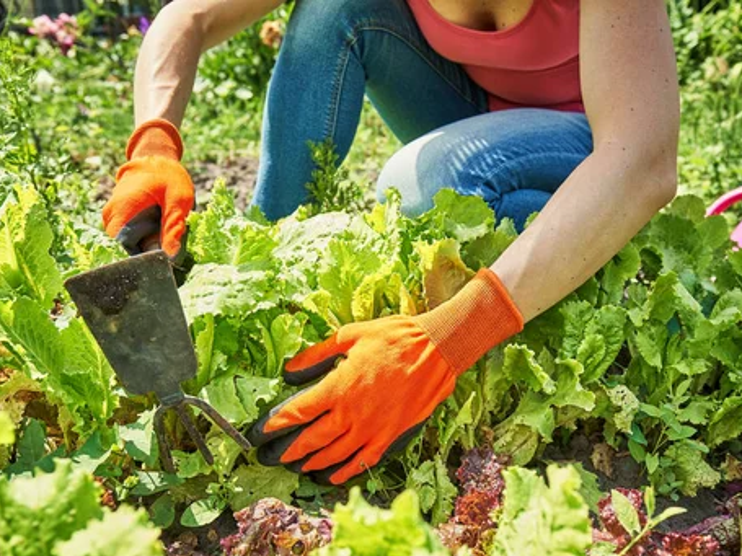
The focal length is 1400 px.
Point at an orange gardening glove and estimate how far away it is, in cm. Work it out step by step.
Pixel: (382, 383)
Endpoints: (261, 462), (509, 295)
Span in pixels = √((509 - 261)² + (462 - 295)²) = 299 px
True span ≈ 23.1 cm
Depth = focal length × true span / span in pixels = 1400 × 23.1 / 299 = 108.2 cm
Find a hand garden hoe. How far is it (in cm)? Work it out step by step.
Pixel: (147, 339)
Endpoints: (108, 264), (209, 463)
Span in pixels = √((209 - 108)² + (463 - 264)²) = 223 px
True span ≈ 16.4 cm
Depth = focal length × true span / span in pixels = 1400 × 16.4 / 223 = 103.0 cm
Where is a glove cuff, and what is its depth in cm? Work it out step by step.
Pixel: (472, 322)
Endpoints: (436, 348), (507, 292)
Span in pixels = √((507 - 436)² + (348 - 292)²) = 90 px
True span ≈ 7.1 cm
Depth = focal length × true span / span in pixels = 1400 × 7.1 / 90 = 110.4 cm
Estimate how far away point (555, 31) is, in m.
1.327
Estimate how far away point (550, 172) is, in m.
1.336
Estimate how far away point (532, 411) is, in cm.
113.8
